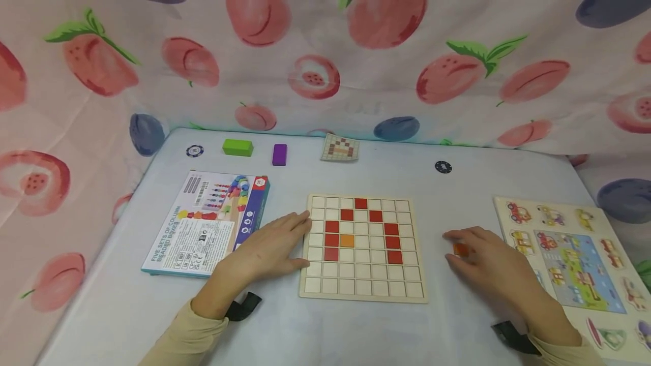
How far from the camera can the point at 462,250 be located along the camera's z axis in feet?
1.529

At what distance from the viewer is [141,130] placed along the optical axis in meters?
0.524

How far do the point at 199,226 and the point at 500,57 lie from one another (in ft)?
1.920

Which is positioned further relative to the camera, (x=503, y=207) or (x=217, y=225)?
(x=503, y=207)

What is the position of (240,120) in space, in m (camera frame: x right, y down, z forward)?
(-0.197, -0.165, 0.575)

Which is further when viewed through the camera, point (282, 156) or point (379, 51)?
point (282, 156)

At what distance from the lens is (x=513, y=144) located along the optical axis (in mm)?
594

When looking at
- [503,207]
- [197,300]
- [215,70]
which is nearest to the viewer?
[197,300]

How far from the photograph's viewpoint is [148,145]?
546 mm

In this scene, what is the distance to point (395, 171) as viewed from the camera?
57.3 cm

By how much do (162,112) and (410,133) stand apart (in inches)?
22.45

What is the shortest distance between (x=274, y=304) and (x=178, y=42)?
512mm

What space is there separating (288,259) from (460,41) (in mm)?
455

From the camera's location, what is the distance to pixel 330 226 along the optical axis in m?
0.486

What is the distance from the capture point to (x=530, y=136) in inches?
22.26

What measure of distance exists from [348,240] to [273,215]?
0.160 m

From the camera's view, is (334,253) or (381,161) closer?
(334,253)

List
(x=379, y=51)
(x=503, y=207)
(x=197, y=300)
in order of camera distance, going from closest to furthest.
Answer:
(x=197, y=300), (x=379, y=51), (x=503, y=207)

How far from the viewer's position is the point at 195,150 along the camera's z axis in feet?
1.918

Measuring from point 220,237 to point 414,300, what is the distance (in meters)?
0.361

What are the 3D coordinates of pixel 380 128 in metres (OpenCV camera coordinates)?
(0.131, -0.144, 0.571)

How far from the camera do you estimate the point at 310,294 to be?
1.371 feet

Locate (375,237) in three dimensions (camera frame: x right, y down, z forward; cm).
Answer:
(10.0, 11.5, 47.6)
